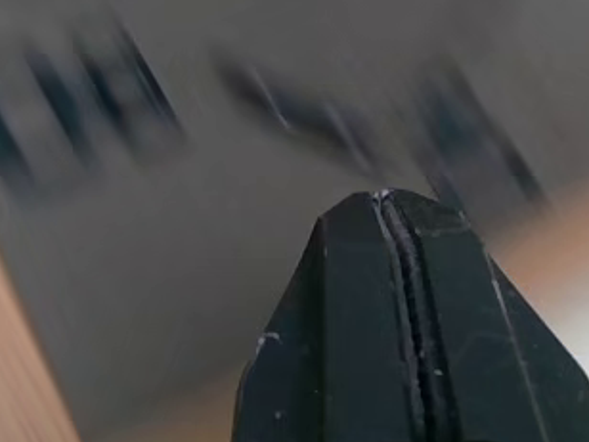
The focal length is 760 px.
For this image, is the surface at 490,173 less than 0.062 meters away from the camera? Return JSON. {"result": false}
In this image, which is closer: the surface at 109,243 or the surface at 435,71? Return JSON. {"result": "surface at 109,243"}
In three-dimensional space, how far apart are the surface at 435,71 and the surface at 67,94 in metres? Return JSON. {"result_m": 0.067}
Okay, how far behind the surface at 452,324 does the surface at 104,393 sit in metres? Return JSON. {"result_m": 0.032}
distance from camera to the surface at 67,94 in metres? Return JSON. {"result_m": 0.122}
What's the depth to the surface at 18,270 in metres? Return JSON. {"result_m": 0.106}
